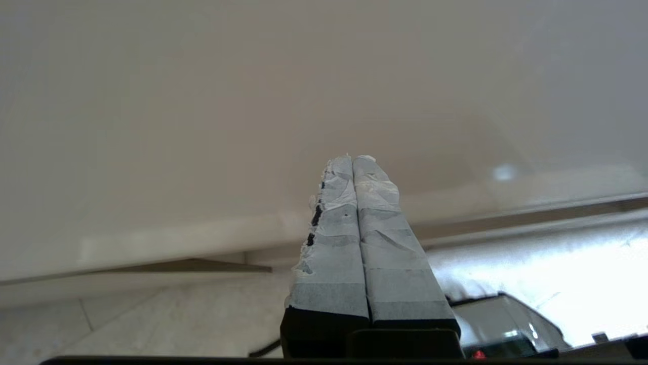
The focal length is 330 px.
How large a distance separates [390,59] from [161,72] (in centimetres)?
15.1

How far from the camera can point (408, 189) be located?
0.645ft

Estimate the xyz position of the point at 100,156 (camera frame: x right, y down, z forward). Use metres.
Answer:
(-0.137, -0.019, 0.199)

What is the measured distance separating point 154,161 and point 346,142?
0.117 metres

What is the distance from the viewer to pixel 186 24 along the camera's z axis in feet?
0.732

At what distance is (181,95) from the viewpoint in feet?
0.689

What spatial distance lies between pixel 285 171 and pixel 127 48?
138 mm

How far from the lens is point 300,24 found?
224 millimetres

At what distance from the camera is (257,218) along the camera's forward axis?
19.0 cm

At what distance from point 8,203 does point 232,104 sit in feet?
0.467

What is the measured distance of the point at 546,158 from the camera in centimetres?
20.3

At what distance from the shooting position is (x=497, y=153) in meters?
0.203

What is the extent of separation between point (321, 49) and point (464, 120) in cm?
10.4

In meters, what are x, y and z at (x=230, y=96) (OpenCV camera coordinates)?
(-0.060, -0.058, 0.210)

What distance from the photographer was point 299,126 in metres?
0.205

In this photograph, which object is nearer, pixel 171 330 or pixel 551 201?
pixel 551 201

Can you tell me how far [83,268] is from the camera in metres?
0.183

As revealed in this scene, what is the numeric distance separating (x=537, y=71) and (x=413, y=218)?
0.134 meters

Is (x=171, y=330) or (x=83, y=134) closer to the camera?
(x=83, y=134)

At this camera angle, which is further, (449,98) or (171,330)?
(171,330)

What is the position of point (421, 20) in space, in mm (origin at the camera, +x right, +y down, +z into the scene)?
(67, -116, 226)
